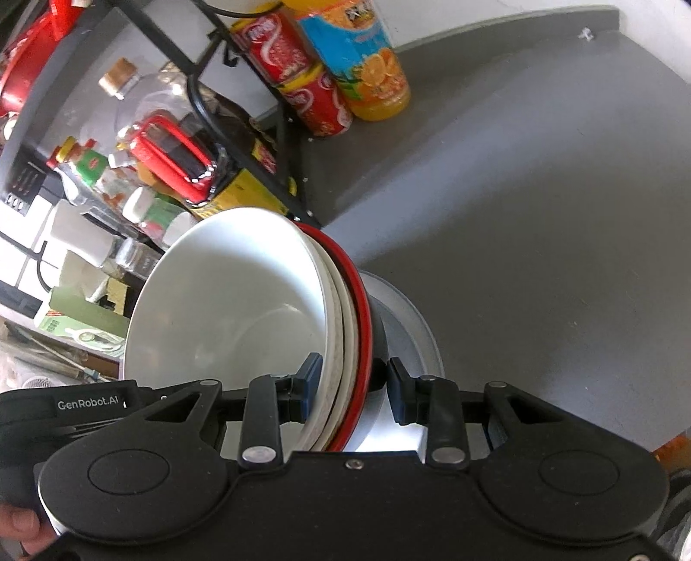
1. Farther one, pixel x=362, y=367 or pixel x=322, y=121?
pixel x=322, y=121
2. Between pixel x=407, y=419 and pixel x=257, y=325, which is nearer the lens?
pixel x=407, y=419
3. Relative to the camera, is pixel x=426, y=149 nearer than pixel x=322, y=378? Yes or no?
no
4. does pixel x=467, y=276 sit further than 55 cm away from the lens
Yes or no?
no
